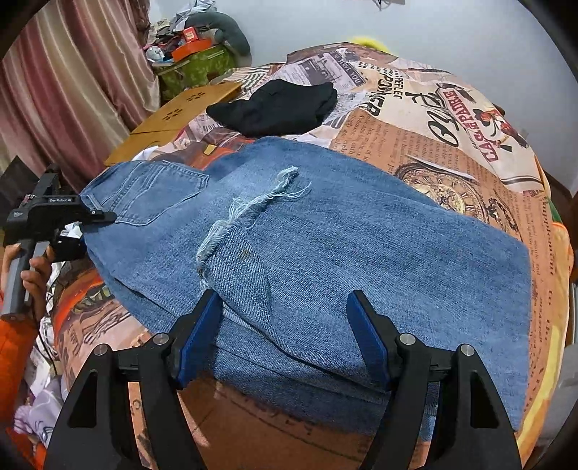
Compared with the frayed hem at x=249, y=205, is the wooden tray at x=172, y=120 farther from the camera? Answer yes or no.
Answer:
yes
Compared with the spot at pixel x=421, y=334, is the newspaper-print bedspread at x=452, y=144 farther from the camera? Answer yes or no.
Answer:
yes
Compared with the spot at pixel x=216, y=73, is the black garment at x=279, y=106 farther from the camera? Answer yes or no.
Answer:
no
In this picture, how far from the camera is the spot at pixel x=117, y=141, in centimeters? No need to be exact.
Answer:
114 centimeters
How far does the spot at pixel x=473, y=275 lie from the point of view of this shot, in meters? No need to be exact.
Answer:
0.11 meters
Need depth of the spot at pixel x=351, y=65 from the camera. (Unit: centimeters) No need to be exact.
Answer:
46 centimeters
